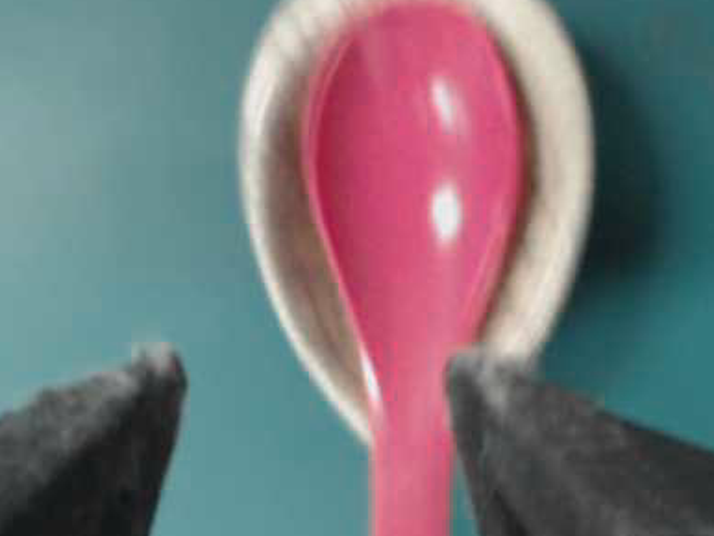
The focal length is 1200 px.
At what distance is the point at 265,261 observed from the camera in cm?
21.0

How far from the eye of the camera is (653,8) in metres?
0.23

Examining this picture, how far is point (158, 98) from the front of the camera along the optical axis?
0.24 meters

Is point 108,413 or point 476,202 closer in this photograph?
point 108,413

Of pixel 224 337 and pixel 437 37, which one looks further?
pixel 224 337

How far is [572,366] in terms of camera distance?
0.748 feet

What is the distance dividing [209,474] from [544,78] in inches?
3.88

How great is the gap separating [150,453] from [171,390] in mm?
12

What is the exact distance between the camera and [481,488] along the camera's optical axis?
0.464ft

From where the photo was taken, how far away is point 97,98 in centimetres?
23.8

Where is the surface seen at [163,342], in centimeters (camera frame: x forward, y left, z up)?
(23.6, 3.8, -1.5)

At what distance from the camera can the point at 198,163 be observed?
0.24 m

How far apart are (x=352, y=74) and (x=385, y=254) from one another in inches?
1.23

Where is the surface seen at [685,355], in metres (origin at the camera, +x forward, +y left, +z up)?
(0.226, -0.061, -0.016)

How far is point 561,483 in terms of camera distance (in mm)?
108

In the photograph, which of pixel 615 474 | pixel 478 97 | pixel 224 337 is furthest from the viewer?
pixel 224 337

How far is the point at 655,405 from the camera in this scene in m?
0.23

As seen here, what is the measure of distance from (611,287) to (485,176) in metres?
0.04

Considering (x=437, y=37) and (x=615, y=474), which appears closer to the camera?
(x=615, y=474)

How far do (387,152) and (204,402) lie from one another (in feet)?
0.21

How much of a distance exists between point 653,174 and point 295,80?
70 mm

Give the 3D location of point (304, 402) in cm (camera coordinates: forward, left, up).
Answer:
(23.3, 1.0, -2.6)

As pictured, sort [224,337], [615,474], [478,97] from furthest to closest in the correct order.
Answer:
[224,337], [478,97], [615,474]
